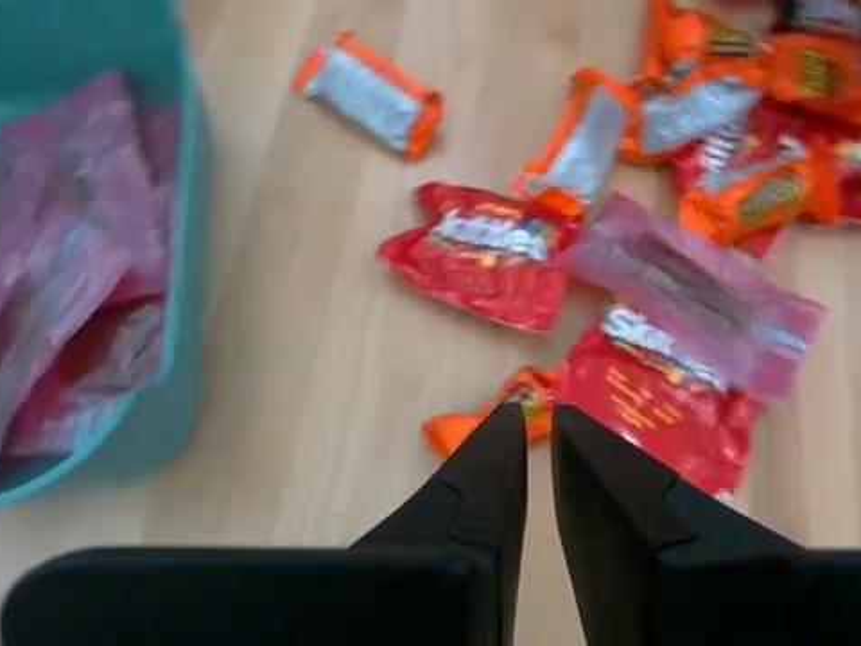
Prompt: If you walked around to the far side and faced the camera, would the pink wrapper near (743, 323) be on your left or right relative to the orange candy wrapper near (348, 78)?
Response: left

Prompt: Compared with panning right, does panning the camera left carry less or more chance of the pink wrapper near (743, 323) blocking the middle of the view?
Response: less

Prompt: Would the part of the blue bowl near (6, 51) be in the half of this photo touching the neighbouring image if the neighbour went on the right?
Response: no

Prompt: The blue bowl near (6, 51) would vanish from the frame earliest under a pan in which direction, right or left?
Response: right

